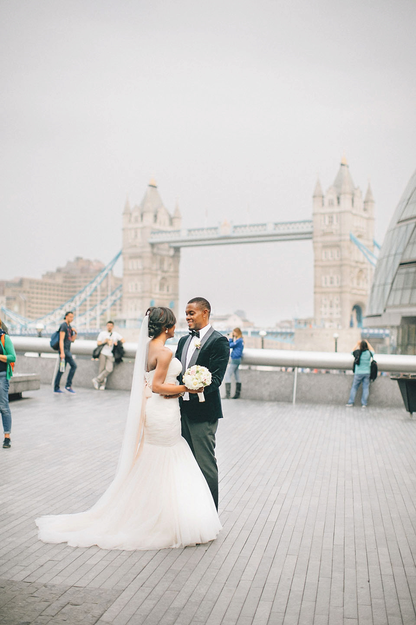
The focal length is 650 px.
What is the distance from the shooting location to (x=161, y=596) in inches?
138

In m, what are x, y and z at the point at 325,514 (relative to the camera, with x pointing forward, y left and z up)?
(5.14, -0.94, -1.61)

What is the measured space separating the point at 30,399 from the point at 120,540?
7768 millimetres

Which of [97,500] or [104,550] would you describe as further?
[97,500]

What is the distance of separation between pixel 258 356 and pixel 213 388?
8.13 metres

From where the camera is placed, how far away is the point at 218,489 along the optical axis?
5125mm

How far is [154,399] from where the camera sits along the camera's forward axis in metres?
4.56

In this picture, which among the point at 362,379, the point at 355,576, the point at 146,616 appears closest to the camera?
the point at 146,616

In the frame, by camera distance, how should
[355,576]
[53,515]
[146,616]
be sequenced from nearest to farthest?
[146,616] → [355,576] → [53,515]

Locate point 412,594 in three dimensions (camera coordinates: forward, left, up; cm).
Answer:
(362, -115, -158)

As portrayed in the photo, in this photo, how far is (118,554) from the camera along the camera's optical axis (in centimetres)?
416

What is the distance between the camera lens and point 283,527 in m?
4.79

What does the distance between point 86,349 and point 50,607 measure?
35.2 ft

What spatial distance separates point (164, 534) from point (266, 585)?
35.1 inches

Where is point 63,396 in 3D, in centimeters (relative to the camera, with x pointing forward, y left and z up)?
(1201, 268, -157)

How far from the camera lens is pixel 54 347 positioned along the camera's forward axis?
40.3 ft

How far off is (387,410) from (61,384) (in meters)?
6.78

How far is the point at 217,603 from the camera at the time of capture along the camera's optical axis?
344 cm

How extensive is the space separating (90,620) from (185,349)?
207cm

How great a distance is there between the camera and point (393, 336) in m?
30.4

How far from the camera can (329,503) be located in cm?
547

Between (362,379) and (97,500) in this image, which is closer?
(97,500)
